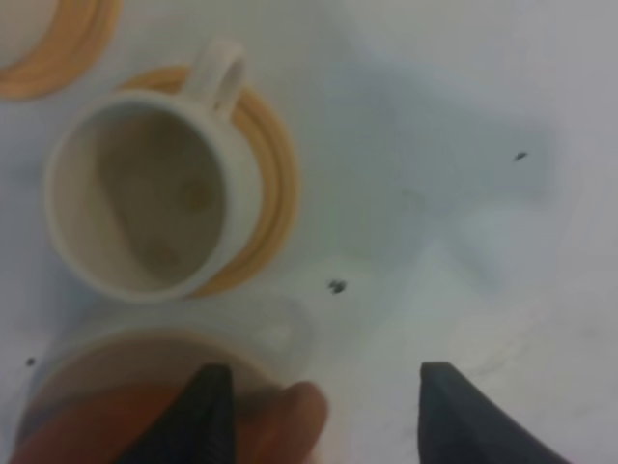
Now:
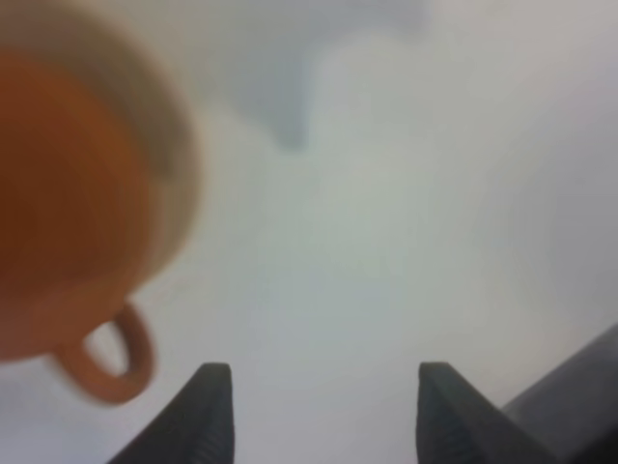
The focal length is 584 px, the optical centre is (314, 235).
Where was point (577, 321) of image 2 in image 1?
out of view
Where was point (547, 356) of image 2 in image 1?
out of view
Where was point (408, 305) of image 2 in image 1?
out of view
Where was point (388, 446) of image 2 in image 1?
out of view
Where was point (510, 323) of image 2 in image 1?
out of view
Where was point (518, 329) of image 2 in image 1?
out of view
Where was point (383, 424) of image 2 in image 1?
out of view
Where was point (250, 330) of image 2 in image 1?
out of view
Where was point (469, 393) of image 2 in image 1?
on the gripper
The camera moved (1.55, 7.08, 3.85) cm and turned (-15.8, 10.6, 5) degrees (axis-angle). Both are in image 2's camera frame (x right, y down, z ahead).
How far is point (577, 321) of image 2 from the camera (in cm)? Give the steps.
In image 1: out of view, so can't triangulate
Depth ≈ 26.0 cm
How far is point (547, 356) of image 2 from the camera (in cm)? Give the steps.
In image 1: out of view, so can't triangulate
Depth ≈ 26.6 cm
